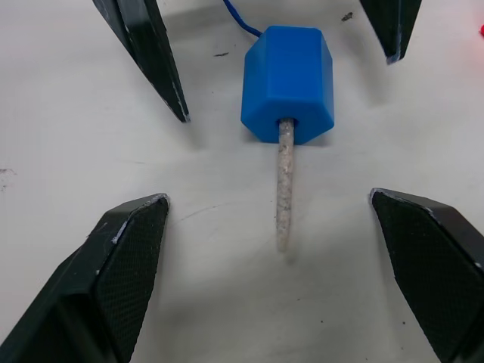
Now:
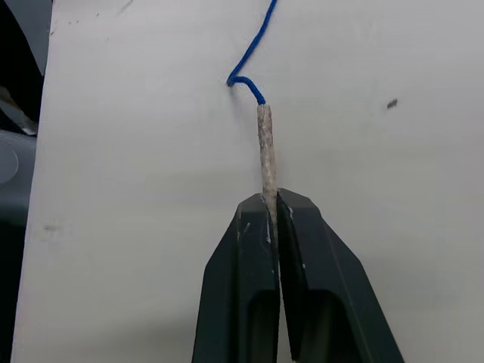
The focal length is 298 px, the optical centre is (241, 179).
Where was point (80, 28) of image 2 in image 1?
out of view
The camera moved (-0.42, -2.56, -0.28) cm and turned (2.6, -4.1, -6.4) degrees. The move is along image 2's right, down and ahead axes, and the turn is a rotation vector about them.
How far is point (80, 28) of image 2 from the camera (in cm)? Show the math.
Same point in image 1: out of view, so can't triangulate
Depth ≈ 16.9 cm
